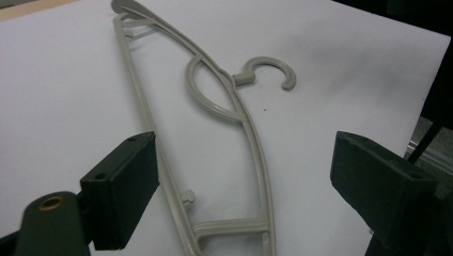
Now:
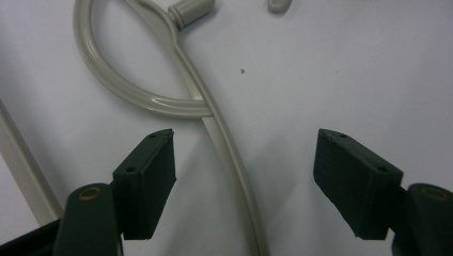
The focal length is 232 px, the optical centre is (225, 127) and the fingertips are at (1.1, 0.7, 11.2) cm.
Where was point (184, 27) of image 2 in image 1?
[238, 85]
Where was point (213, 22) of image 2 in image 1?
[252, 87]
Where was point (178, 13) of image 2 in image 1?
[237, 78]
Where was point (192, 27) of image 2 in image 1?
[242, 87]
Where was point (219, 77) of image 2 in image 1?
[252, 109]
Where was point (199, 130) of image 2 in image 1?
[238, 128]
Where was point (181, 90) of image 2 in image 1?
[231, 108]
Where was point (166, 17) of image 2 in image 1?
[231, 78]
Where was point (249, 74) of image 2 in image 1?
[268, 111]
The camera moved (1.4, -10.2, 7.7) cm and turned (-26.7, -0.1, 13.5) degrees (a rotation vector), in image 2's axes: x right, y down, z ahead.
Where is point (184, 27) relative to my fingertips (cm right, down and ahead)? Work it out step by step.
Same point in image 1: (238, 85)
Lens distortion: small
Corrected for the turn = (238, 85) rotated by (26.7, 0.1, -13.5) degrees = (214, -49)
Disparity in y = -49 - 27 = -76 px
Pixels from centre = -49 - 127 = -176 px
Depth = (focal length · move down - pixels from centre · move ahead) / disparity = (232 · (-10.2) - (-176) · 7.7) / (-76) = (-2366.4 - (-1355.2)) / (-76) = -1011.2 / (-76) = 13.3 cm
Right of the camera = (x - centre x) · depth / focal length = (184 - 225) · 13.3 / 232 = -2.4 cm
Down from the camera = (y - centre y) · depth / focal length = (27 - 127) · 13.3 / 232 = -5.7 cm
Offset = (right, down, depth) - fingertips = (-2.4, -5.7, 13.3) - (1.1, 0.7, 11.2) = (-3.5, -6.4, 2.1) cm
Between the fingers? no
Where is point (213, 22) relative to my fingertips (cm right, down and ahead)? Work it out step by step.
Same point in image 1: (252, 87)
Lens distortion: small
Corrected for the turn = (252, 87) rotated by (26.7, 0.1, -13.5) degrees = (231, -51)
Disparity in y = -51 - 22 = -73 px
Pixels from centre = -51 - 127 = -178 px
Depth = (focal length · move down - pixels from centre · move ahead) / disparity = (232 · (-10.2) - (-178) · 7.7) / (-73) = (-2366.4 - (-1370.6)) / (-73) = -995.8 / (-73) = 13.6 cm
Right of the camera = (x - centre x) · depth / focal length = (213 - 225) · 13.6 / 232 = -0.7 cm
Down from the camera = (y - centre y) · depth / focal length = (22 - 127) · 13.6 / 232 = -6.2 cm
Offset = (right, down, depth) - fingertips = (-0.7, -6.2, 13.6) - (1.1, 0.7, 11.2) = (-1.8, -6.9, 2.4) cm
Between the fingers? no
